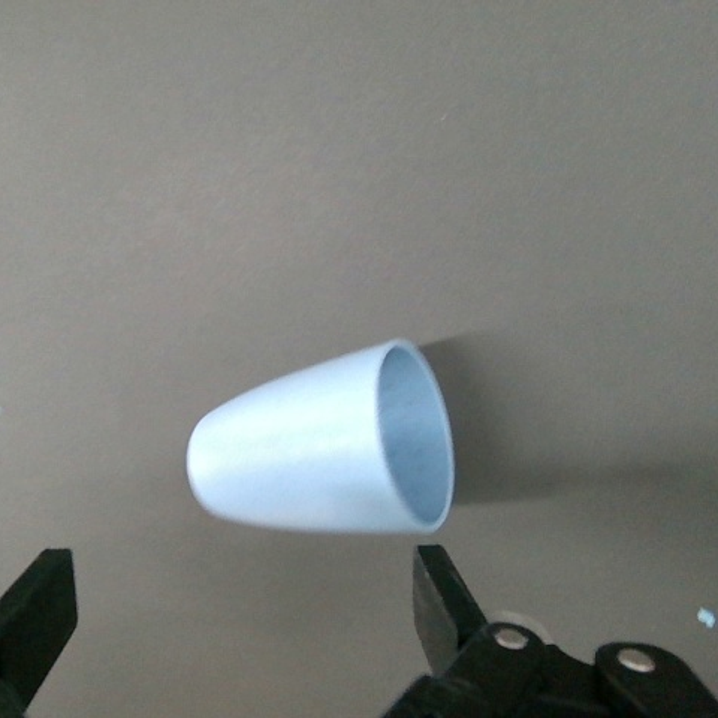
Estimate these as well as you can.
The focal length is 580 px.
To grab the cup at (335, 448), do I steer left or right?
right
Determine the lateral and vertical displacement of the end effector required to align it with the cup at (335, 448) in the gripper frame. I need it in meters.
0.030 right; 0.026 up
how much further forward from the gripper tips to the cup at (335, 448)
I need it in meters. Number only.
0.057
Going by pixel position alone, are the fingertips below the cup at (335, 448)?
yes
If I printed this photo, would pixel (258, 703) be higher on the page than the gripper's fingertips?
no
